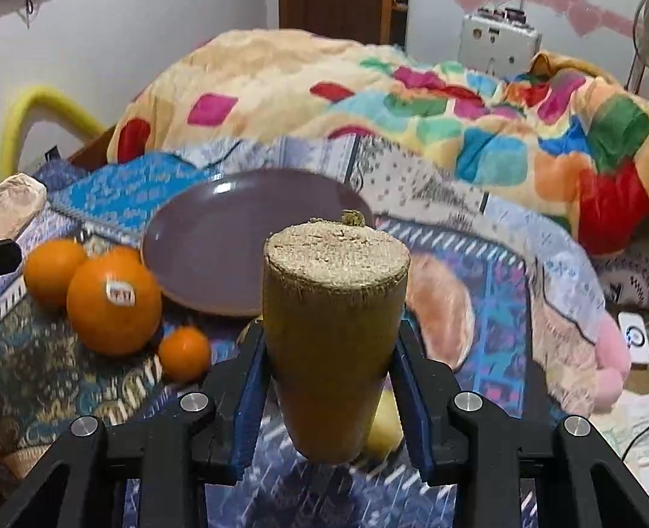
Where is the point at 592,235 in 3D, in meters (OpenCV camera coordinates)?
(0.405, -0.037, 0.457)

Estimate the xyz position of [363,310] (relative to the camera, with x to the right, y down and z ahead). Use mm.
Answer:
(9, 10, 83)

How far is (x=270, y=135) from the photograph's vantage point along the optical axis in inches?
22.92

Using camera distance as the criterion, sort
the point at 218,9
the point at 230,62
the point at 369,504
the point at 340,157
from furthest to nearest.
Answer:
the point at 218,9, the point at 230,62, the point at 340,157, the point at 369,504

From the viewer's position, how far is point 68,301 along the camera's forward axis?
0.637ft

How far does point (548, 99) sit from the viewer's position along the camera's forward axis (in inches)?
28.57

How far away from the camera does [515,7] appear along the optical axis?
1.411 m

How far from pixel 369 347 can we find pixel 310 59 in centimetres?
91.2

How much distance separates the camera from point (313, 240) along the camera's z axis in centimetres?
9.9

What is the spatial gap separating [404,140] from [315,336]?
52.2 centimetres

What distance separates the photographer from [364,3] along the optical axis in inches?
83.94

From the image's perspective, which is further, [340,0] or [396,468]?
[340,0]

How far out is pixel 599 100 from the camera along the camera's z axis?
1.718 ft

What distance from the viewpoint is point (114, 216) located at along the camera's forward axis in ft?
1.146

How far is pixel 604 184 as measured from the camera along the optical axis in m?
0.472

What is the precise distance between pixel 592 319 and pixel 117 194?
64.5cm

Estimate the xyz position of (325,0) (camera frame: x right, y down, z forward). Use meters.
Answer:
(0.004, -1.882, 2.199)

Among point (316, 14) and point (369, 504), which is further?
point (316, 14)

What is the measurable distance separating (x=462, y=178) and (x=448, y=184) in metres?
0.067

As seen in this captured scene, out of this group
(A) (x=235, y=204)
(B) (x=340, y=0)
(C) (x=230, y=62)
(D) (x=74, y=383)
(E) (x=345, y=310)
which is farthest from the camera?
(B) (x=340, y=0)

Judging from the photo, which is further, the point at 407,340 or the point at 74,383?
the point at 74,383

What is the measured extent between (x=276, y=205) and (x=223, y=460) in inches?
11.80

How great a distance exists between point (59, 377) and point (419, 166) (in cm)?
48.3
